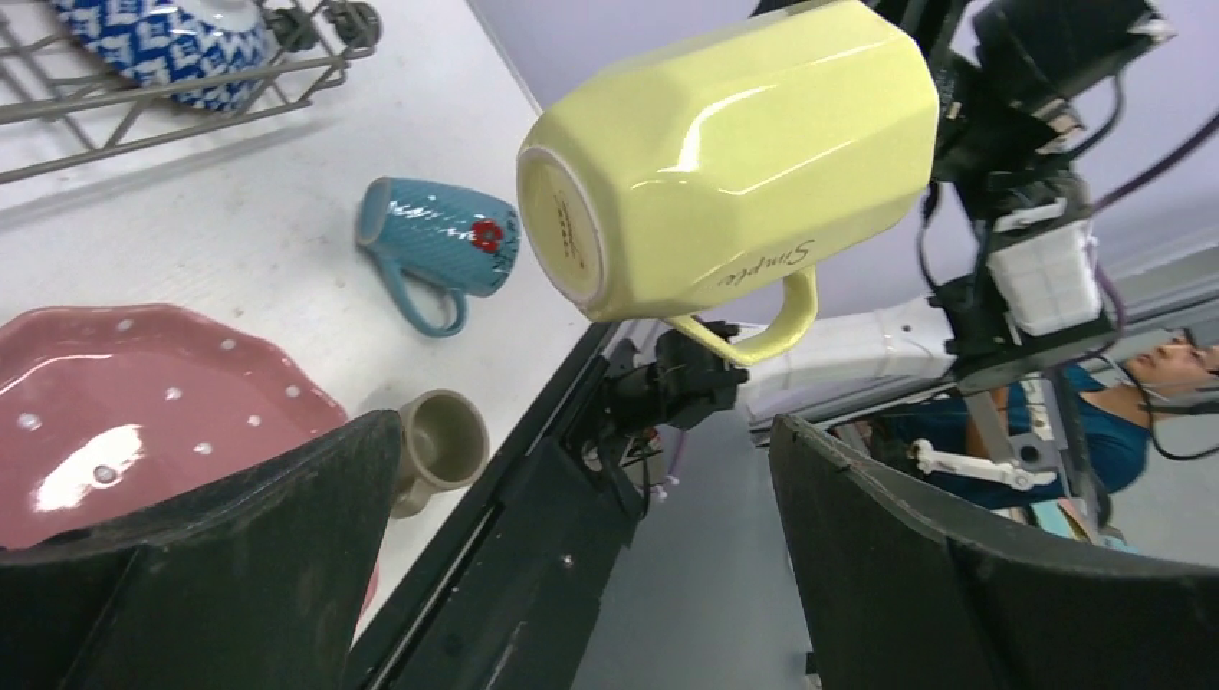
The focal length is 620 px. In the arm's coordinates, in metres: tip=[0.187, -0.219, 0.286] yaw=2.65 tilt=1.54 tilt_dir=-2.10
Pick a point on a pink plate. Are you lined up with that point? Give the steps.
Pink plate: at (154, 401)
Spot straight below the gripper: (131, 599)
Gap right in the image ≈ -0.038 m, after correcting for the viewing angle (in raw pixels, the point is right of the landing spot)
Gap up in the image ≈ 0.073 m
Image right, in the arm's axes = (cos(yaw), sin(yaw)) = (cos(2.65), sin(2.65)) = (-0.882, 0.472)
Image up, in the arm's axes = (-sin(yaw), cos(yaw)) = (-0.472, -0.882)
Move = gap right * image right + gap up * image up = -0.038 * (-0.882, 0.472) + 0.073 * (-0.472, -0.882) = (-0.001, -0.082) m
New position = tip + move = (0.187, -0.219) + (-0.001, -0.082) = (0.186, -0.301) m
Distance to move = sqrt((-0.001)^2 + (-0.082)^2) = 0.082 m
Lined up (within 0.02 m)? 0.082 >= 0.02, so no
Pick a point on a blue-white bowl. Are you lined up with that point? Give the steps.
Blue-white bowl: at (171, 42)
Spot straight below the gripper: (131, 599)
Gap right in the image ≈ -0.115 m, after correcting for the viewing angle (in raw pixels, the point is right of the landing spot)
Gap up in the image ≈ 0.267 m
Image right, in the arm's axes = (cos(yaw), sin(yaw)) = (cos(2.65), sin(2.65)) = (-0.882, 0.472)
Image up, in the arm's axes = (-sin(yaw), cos(yaw)) = (-0.472, -0.882)
Move = gap right * image right + gap up * image up = -0.115 * (-0.882, 0.472) + 0.267 * (-0.472, -0.882) = (-0.025, -0.290) m
New position = tip + move = (0.187, -0.219) + (-0.025, -0.290) = (0.162, -0.509) m
Distance to move = sqrt((-0.025)^2 + (-0.290)^2) = 0.291 m
Lined up (within 0.02 m)? 0.291 >= 0.02, so no
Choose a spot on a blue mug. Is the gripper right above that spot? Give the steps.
Blue mug: at (437, 233)
Spot straight below the gripper: (131, 599)
Gap right in the image ≈ 0.069 m
Gap up in the image ≈ 0.259 m
Image right, in the arm's axes = (cos(yaw), sin(yaw)) = (cos(2.65), sin(2.65)) = (-0.882, 0.472)
Image up, in the arm's axes = (-sin(yaw), cos(yaw)) = (-0.472, -0.882)
Move = gap right * image right + gap up * image up = 0.069 * (-0.882, 0.472) + 0.259 * (-0.472, -0.882) = (-0.183, -0.196) m
New position = tip + move = (0.187, -0.219) + (-0.183, -0.196) = (0.004, -0.415) m
Distance to move = sqrt((-0.183)^2 + (-0.196)^2) = 0.268 m
Lined up (within 0.02 m)? 0.268 >= 0.02, so no
